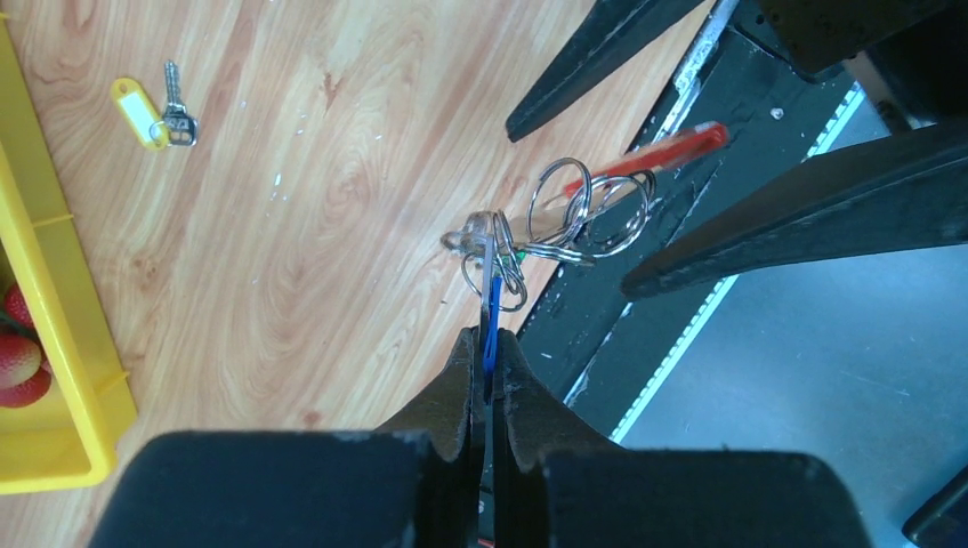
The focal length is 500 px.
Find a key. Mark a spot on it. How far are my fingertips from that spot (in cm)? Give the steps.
Where the fingertips would meet: at (488, 336), depth ≈ 14.9 cm
Key: at (179, 122), depth ≈ 33.3 cm
Ahead = object depth - fingertip depth = 33.3 - 14.9 = 18.4 cm
Right of the fingertips ≈ -21.2 cm
Down from the fingertips ≈ -12.4 cm
Distance = √(ahead² + right² + down²) = √(18.4² + (-21.2)² + (-12.4)²) = 30.7 cm
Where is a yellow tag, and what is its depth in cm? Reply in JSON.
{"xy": [129, 96], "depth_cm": 32.4}
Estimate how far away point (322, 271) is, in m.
0.37
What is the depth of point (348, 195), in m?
0.36
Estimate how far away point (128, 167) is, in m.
0.34
